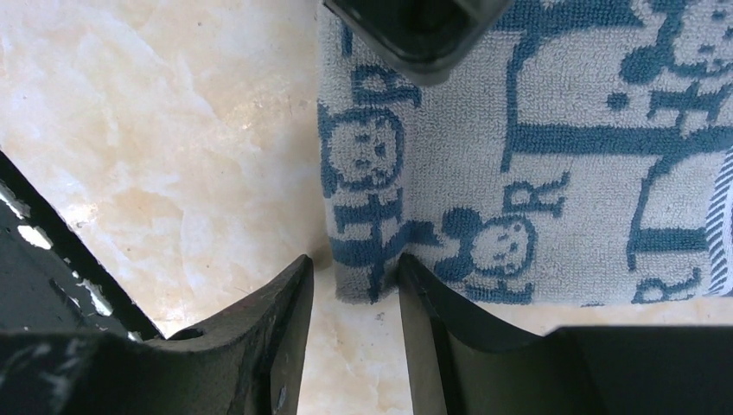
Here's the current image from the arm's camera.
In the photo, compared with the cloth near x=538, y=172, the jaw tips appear lower.
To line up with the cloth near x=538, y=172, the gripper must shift right.
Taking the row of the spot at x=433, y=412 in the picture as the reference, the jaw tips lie above it.
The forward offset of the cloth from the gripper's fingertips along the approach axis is 1.2 cm.
